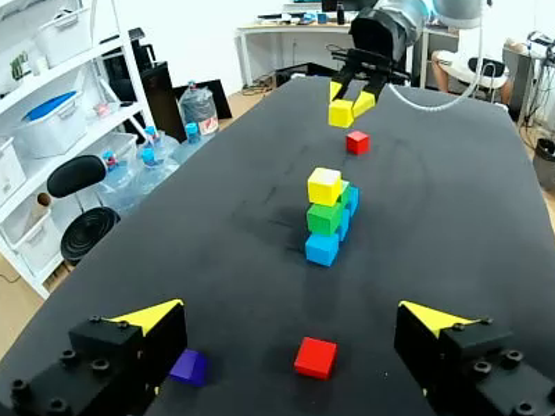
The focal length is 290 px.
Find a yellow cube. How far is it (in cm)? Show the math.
Position in the image: (323, 185)
Endpoints: (324, 168), (324, 204)
Apparent span = 204 - 168 = 36 px
Physical span ~ 4.2 cm
Depth = focal length * physical span / apparent span = 290 * 4.2 / 36 = 33.8 cm
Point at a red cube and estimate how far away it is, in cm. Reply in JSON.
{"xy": [314, 359], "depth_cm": 22.8}
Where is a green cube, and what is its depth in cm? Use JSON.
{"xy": [323, 219], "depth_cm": 32.4}
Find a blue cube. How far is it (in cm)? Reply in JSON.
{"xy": [321, 248], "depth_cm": 32.6}
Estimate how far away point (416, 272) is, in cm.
31.7
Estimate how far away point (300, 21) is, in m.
2.466
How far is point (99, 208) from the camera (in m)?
1.086
